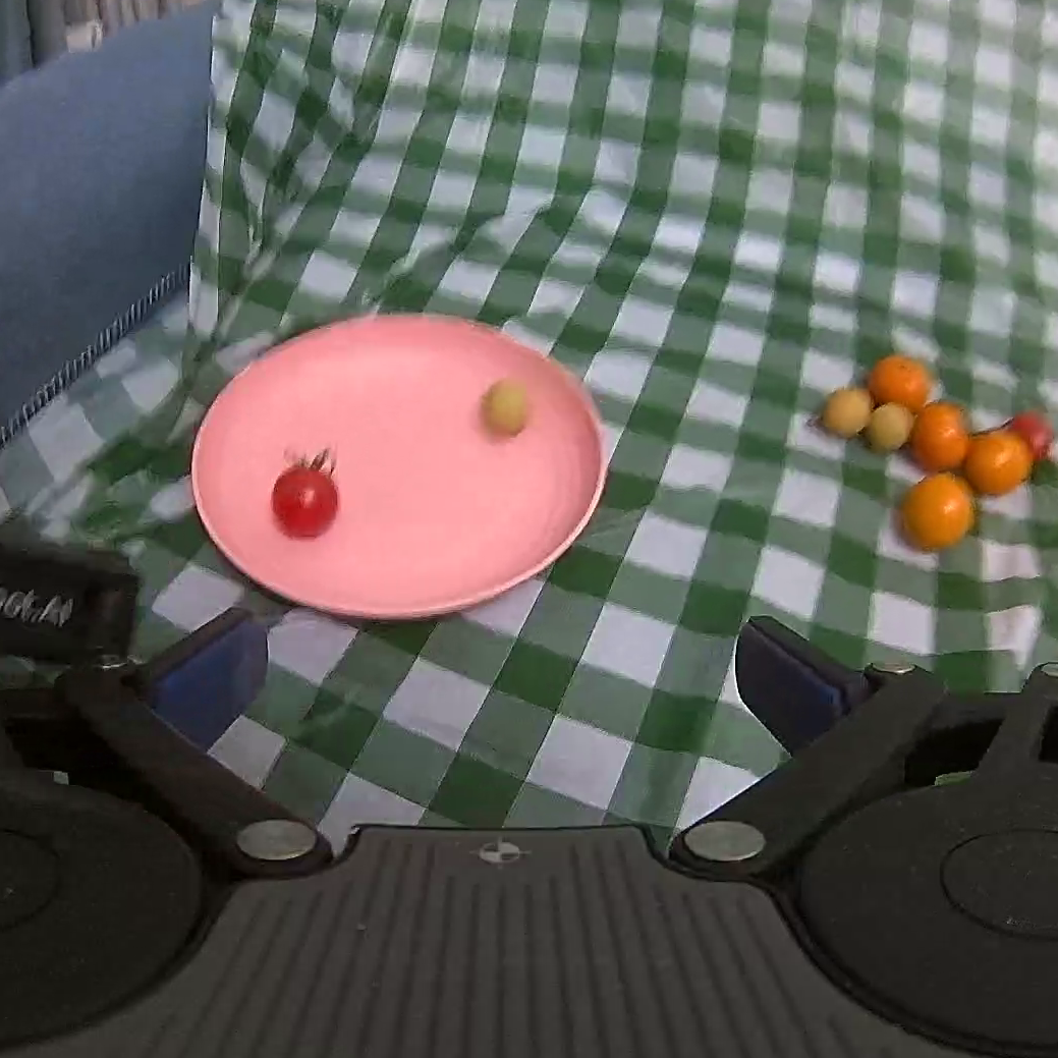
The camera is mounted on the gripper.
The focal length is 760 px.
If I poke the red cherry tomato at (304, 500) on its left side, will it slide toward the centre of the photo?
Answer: yes
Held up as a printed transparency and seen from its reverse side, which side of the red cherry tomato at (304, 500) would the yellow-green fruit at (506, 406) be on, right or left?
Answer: left
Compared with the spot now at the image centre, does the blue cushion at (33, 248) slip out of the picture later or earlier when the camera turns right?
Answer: earlier
